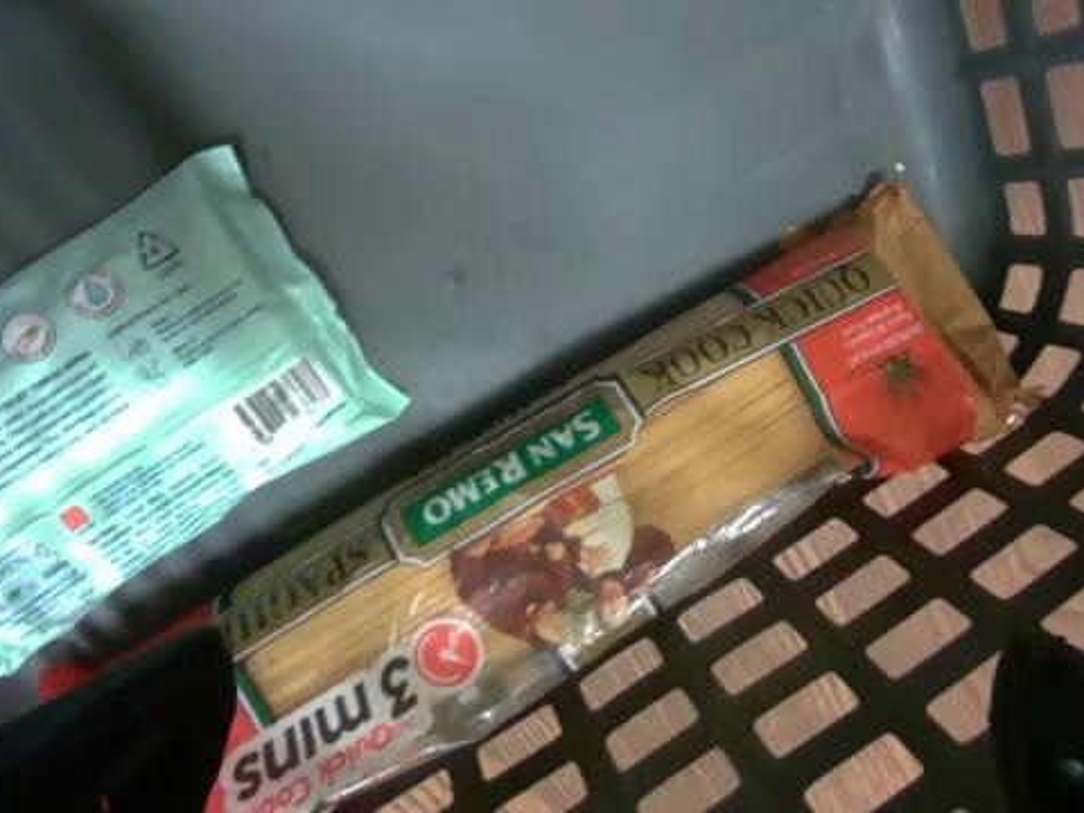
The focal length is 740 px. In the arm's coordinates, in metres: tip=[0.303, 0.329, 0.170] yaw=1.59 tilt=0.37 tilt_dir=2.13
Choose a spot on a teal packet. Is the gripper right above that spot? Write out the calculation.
Teal packet: pixel (150, 376)
Where the gripper would land: (450, 395)
Offset right in the image ≈ -0.078 m
Offset up in the image ≈ 0.015 m
Image right, in the arm's axes = (cos(yaw), sin(yaw)) = (cos(1.59), sin(1.59)) = (-0.019, 1.000)
Image up, in the arm's axes = (-sin(yaw), cos(yaw)) = (-1.000, -0.019)
Move = offset right × image right + offset up × image up = -0.078 × (-0.019, 1.000) + 0.015 × (-1.000, -0.019) = (-0.014, -0.078) m
New position = tip + move = (0.303, 0.329) + (-0.014, -0.078) = (0.289, 0.251) m
Distance to move = √((-0.014)² + (-0.078)²) = 0.079 m
Lined up (within 0.02 m)? 0.079 ≥ 0.02, so no
